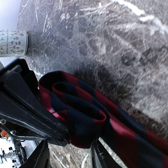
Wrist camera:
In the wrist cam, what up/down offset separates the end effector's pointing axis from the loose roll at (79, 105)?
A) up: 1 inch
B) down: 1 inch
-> A) up: 1 inch
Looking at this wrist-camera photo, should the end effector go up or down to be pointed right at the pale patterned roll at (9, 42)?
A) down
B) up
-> B) up
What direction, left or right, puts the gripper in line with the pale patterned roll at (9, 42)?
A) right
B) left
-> B) left
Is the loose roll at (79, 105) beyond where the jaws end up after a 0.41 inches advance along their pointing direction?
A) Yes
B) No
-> A) Yes
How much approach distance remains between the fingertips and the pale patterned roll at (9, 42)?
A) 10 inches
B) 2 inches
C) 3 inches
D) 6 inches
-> A) 10 inches
